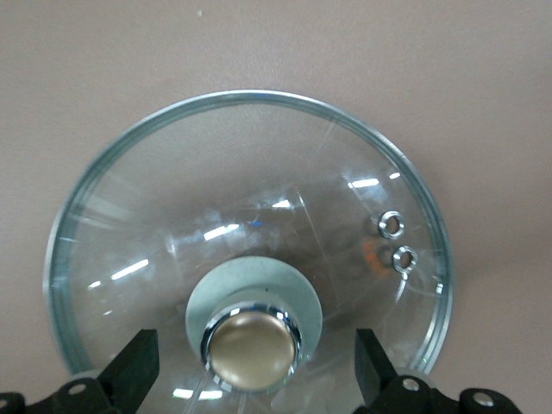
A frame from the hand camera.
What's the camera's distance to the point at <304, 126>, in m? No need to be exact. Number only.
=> 0.19
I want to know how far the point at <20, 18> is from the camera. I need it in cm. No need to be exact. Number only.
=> 18
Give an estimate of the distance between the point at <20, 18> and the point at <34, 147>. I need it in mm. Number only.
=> 68
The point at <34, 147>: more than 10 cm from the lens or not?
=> Yes
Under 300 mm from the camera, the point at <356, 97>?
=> Yes
